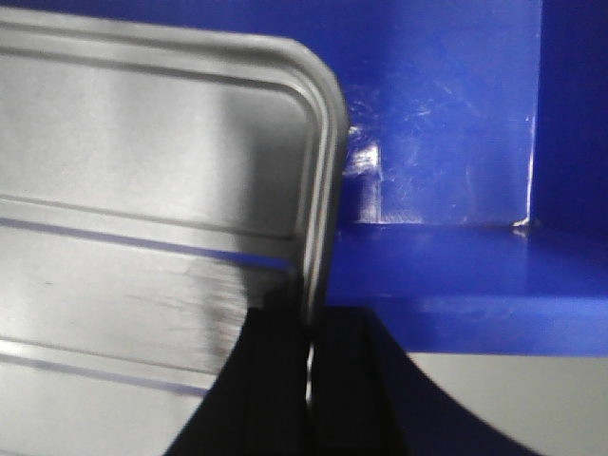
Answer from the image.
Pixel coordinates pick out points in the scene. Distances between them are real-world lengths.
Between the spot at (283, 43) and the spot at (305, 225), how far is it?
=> 0.043 meters
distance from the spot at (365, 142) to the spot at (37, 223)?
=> 0.209 meters
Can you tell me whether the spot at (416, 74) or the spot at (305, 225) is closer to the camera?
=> the spot at (305, 225)
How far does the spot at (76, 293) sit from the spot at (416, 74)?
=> 0.238 meters
